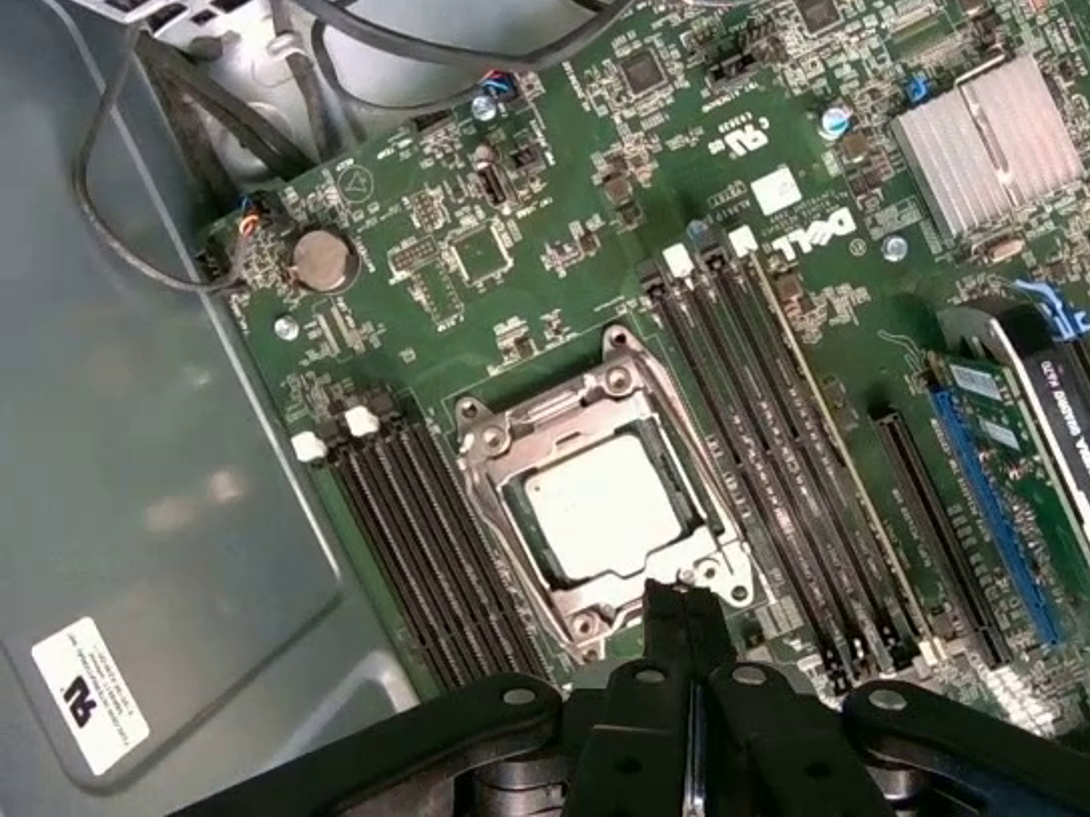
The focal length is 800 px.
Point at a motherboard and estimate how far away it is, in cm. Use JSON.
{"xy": [840, 306], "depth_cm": 26.3}
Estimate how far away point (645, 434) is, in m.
0.267
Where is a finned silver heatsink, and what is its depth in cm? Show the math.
Pixel: (988, 145)
Edges: (918, 180), (1060, 114)
Apparent span = √((1060 − 918)² + (180 − 114)²) = 157 px
True span ≈ 4.6 cm
Depth = focal length × true span ÷ apparent span = 800 × 4.6 ÷ 157 = 23.4 cm
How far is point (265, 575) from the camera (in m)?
0.242
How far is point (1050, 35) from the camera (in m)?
0.251
